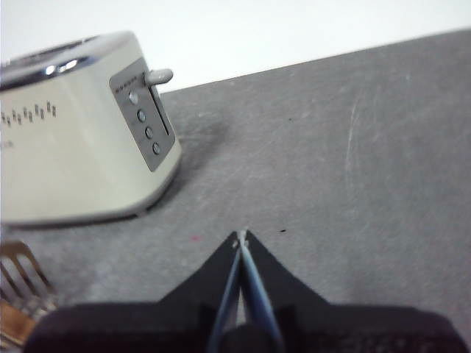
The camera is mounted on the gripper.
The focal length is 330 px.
In gripper terms, how much left/right and up/down until the tool tip points at the rack located at (23, 275), in mm? A rough figure will do. Leave out the unit. Positive means right and down.
Answer: -208, 131
Lateral offset direction of the toaster located at (74, 139) relative to the TCP: left or right?
Answer: left
Quick one: depth of the rack located at (23, 275), in mm? A rough figure will do. Leave out the unit.
Answer: 316
find the forward offset of the toaster located at (74, 139) from the fingertips along the gripper's pointing direction
Use mm. A rough figure will do. Leave out the unit.
Answer: 214
